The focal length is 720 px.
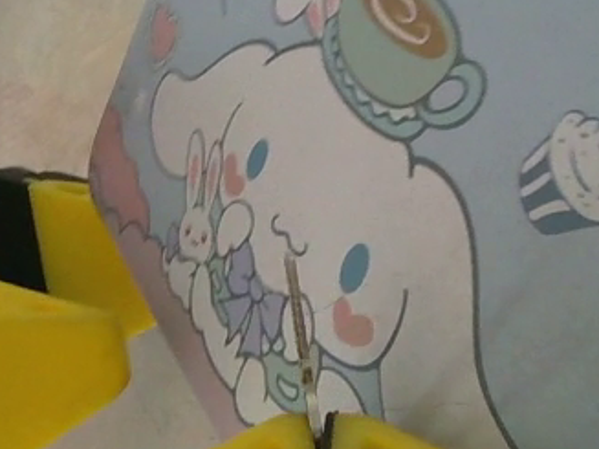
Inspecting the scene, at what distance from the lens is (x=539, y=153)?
3.40 inches

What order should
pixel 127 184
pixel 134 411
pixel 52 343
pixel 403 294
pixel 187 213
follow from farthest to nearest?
pixel 134 411 > pixel 127 184 > pixel 187 213 > pixel 52 343 > pixel 403 294

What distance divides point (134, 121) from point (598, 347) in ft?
0.418

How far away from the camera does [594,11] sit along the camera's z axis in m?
0.083

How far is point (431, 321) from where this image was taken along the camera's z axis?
0.320 feet

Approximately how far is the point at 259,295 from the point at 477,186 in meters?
0.050

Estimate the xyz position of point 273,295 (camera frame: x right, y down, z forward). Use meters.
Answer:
(-0.004, 0.012, 0.126)

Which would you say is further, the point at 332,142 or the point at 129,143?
the point at 129,143

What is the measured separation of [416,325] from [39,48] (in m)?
0.452

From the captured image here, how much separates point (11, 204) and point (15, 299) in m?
0.089

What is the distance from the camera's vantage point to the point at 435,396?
0.315ft

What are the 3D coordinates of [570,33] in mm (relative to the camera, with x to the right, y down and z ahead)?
(33, -23, 85)

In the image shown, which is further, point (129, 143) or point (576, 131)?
point (129, 143)

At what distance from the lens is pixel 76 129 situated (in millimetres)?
413

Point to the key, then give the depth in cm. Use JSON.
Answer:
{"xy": [308, 356], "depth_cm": 11.5}

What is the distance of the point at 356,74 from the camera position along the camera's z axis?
115 millimetres

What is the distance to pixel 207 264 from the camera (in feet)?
0.471

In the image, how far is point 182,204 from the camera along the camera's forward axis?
0.504 feet
